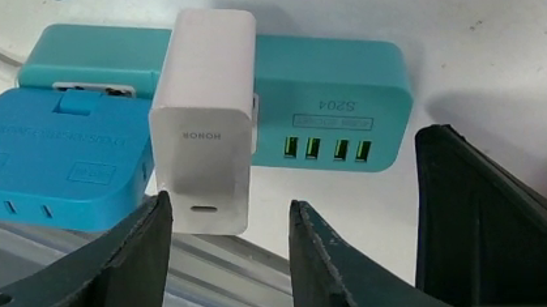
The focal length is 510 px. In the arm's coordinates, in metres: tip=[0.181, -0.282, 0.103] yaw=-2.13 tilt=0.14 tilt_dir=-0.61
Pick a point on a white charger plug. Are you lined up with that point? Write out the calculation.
White charger plug: pixel (204, 99)
Going straight down, the gripper lands at: (230, 186)
Error right in the picture ≈ -0.006 m
Error up in the picture ≈ 0.029 m
Picture right, in the arm's axes = (cos(yaw), sin(yaw)) = (cos(-2.13), sin(-2.13)) = (-0.531, -0.848)
Picture up, in the arm's axes = (-sin(yaw), cos(yaw)) = (0.848, -0.531)
Move = error right × picture right + error up × picture up = -0.006 × (-0.531, -0.848) + 0.029 × (0.848, -0.531) = (0.028, -0.010) m
New position = tip + move = (0.181, -0.282) + (0.028, -0.010) = (0.209, -0.292) m
Length of the move = √(0.028² + (-0.010)²) = 0.030 m
Lined up (within 0.02 m)? 0.030 ≥ 0.02, so no
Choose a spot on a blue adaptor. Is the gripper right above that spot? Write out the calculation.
Blue adaptor: pixel (56, 158)
Going straight down, the gripper lands at: (230, 186)
Error right in the picture ≈ -0.059 m
Error up in the picture ≈ -0.004 m
Picture right, in the arm's axes = (cos(yaw), sin(yaw)) = (cos(-2.13), sin(-2.13)) = (-0.531, -0.848)
Picture up, in the arm's axes = (-sin(yaw), cos(yaw)) = (0.848, -0.531)
Move = error right × picture right + error up × picture up = -0.059 × (-0.531, -0.848) + (-0.004) × (0.848, -0.531) = (0.028, 0.052) m
New position = tip + move = (0.181, -0.282) + (0.028, 0.052) = (0.209, -0.230) m
Length of the move = √(0.028² + 0.052²) = 0.059 m
Lined up (within 0.02 m)? 0.059 ≥ 0.02, so no
